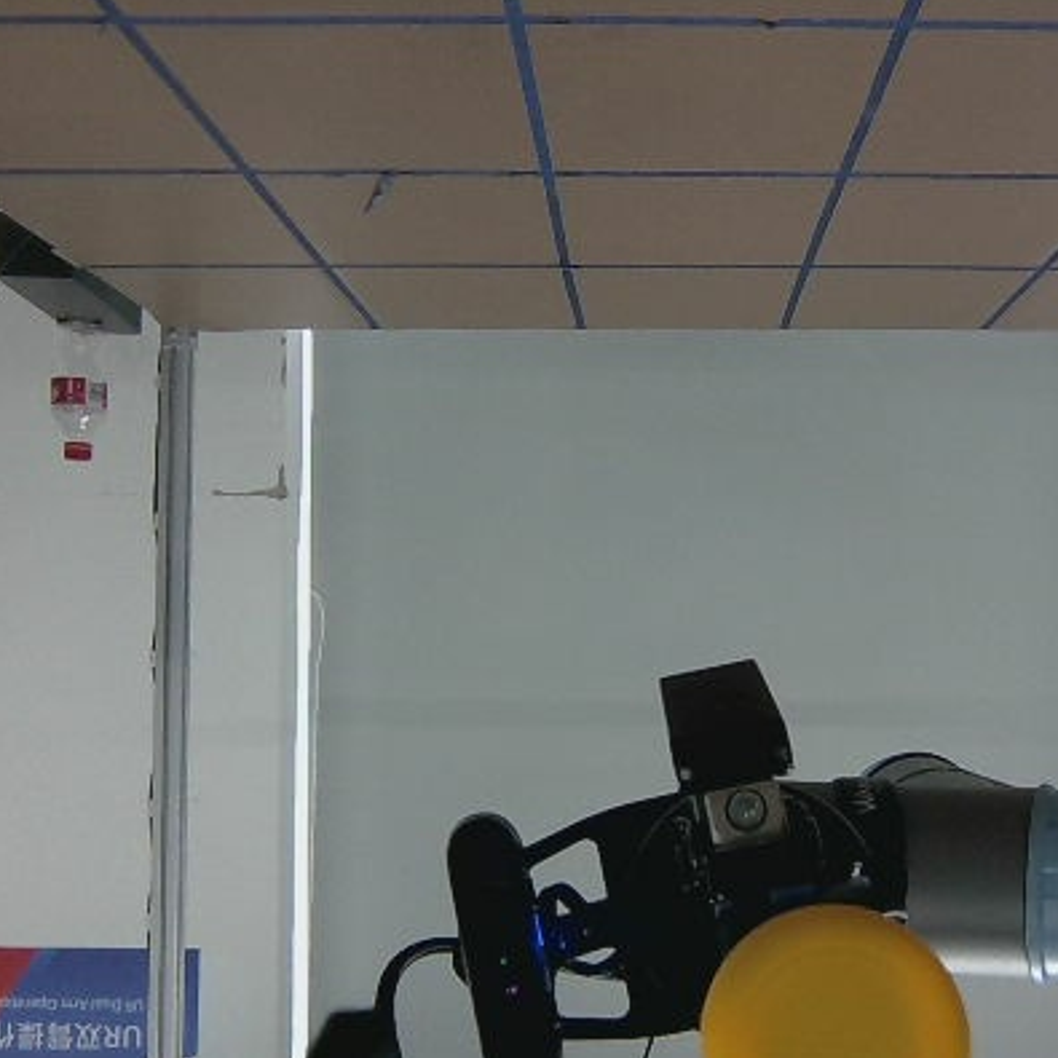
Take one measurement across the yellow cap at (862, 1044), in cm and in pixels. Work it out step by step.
True span ~ 4.2 cm
Endpoints: (703, 1044), (968, 1044)
Apparent span = 968 - 703 = 265 px
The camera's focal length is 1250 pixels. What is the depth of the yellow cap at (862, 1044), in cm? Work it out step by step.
Distance from the camera = focal length * true span / apparent span = 1250 * 4.2 / 265 = 19.8 cm
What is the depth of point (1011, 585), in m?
2.520
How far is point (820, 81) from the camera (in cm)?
84.6
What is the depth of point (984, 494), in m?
2.527
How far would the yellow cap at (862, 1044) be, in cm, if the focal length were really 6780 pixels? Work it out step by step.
Distance from the camera = focal length * true span / apparent span = 6780 * 4.2 / 265 = 107.5 cm
